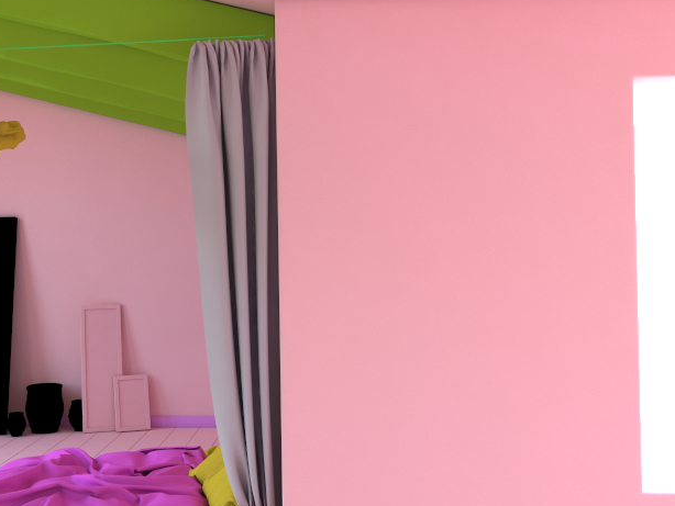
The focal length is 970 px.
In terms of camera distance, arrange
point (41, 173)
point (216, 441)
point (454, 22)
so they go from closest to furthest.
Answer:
1. point (454, 22)
2. point (216, 441)
3. point (41, 173)

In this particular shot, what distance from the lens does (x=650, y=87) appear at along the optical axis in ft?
13.6

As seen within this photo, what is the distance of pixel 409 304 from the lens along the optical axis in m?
3.95

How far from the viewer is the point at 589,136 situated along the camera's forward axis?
12.9 ft

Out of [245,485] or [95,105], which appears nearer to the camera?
[245,485]

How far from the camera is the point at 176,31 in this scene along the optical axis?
427 centimetres

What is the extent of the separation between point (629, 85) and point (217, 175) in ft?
5.53

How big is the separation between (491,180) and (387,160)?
1.38ft

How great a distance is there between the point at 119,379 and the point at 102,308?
740 millimetres

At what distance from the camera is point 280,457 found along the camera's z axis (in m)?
4.28

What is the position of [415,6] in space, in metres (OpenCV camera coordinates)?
(0.31, -1.00, 3.93)

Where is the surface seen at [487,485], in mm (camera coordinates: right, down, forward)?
(593, 925, 3963)

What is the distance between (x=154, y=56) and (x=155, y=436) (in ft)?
15.0

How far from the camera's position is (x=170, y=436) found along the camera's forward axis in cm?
956

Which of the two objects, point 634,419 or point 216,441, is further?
point 216,441

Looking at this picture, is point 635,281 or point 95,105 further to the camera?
point 95,105

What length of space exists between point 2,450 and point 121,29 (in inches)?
231

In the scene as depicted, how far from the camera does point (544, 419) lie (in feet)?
13.0

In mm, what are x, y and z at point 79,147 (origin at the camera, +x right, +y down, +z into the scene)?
(-2688, -1101, 9984)

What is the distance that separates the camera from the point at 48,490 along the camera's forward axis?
5.78 m

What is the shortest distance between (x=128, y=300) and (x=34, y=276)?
1024 mm

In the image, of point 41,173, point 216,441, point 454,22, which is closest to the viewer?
point 454,22

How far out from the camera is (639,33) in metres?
3.92
